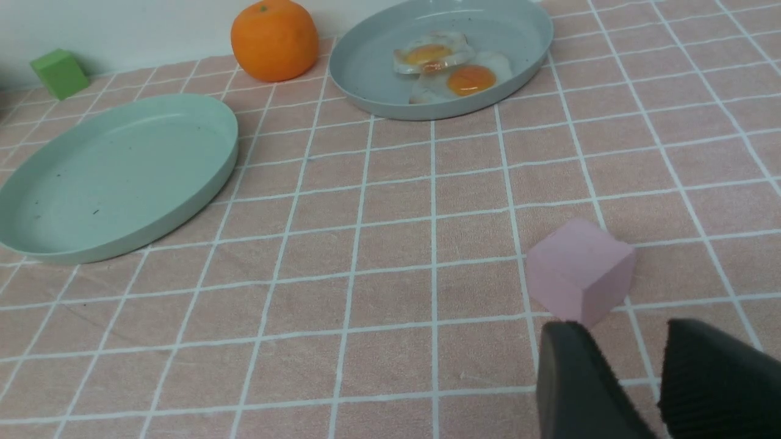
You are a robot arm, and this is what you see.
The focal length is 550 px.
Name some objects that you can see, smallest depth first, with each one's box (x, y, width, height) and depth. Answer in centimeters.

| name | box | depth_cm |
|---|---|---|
| pink cube | [527, 218, 108, 109] | 24.8 |
| light green plate | [0, 94, 238, 171] | 43.6 |
| fried egg | [409, 51, 104, 53] | 43.9 |
| fried egg | [394, 31, 81, 43] | 46.3 |
| orange fruit | [231, 0, 88, 82] | 47.5 |
| gray plate | [329, 0, 224, 120] | 50.0 |
| green cube | [31, 49, 59, 52] | 55.8 |

